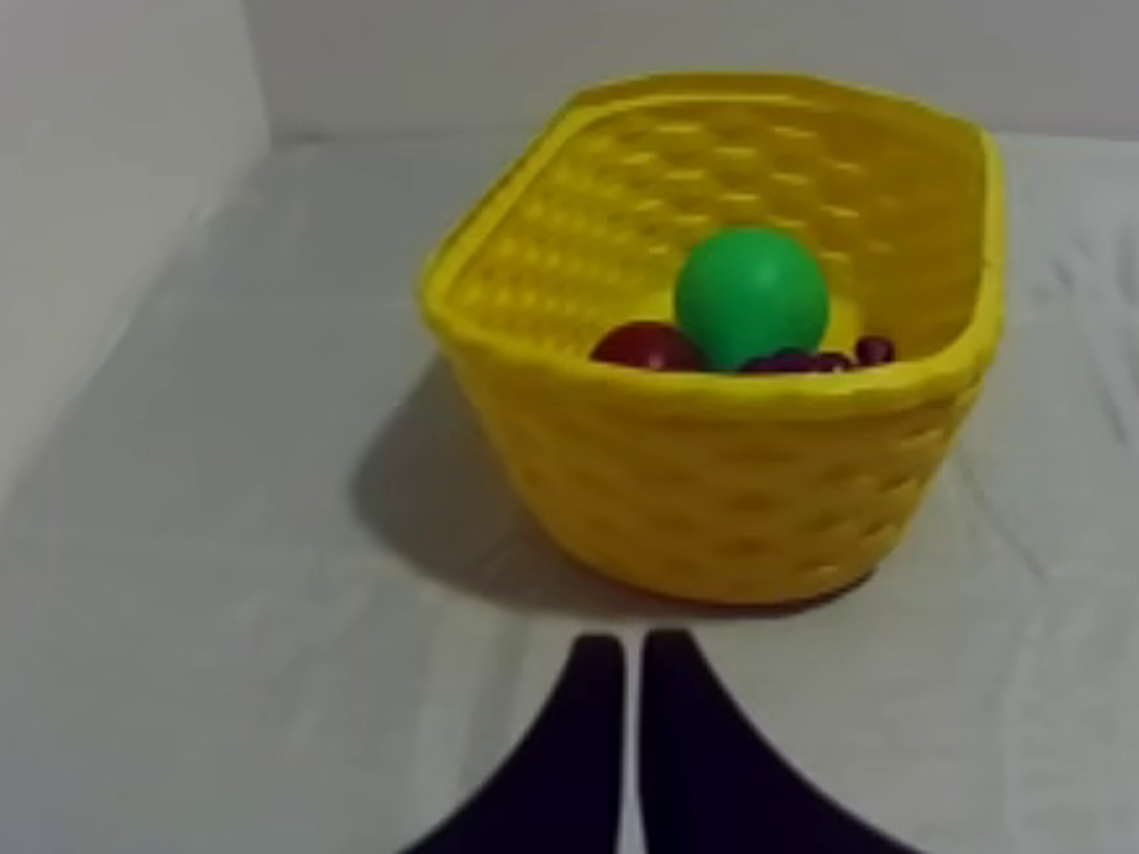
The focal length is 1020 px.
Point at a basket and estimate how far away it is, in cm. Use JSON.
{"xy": [726, 485], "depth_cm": 28.7}
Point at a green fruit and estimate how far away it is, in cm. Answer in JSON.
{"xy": [750, 286], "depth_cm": 38.6}
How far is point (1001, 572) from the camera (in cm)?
33.4
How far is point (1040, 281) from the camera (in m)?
0.468
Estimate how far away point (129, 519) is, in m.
0.393
